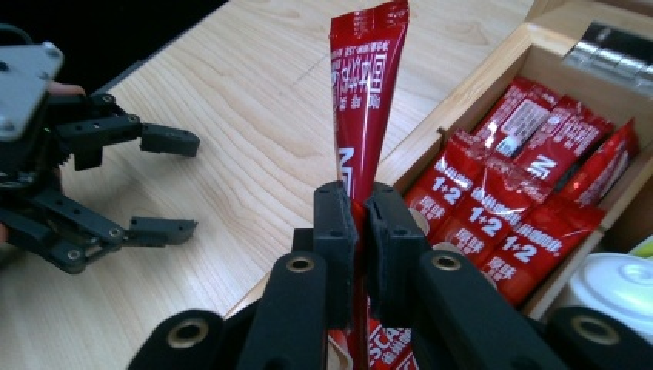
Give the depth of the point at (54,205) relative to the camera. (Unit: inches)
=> 7
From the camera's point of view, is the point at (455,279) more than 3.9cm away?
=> yes
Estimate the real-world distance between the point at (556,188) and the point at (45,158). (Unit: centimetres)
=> 27
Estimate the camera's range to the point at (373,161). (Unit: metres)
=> 0.09
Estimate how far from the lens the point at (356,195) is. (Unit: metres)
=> 0.09
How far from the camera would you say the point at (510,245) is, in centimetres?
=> 13
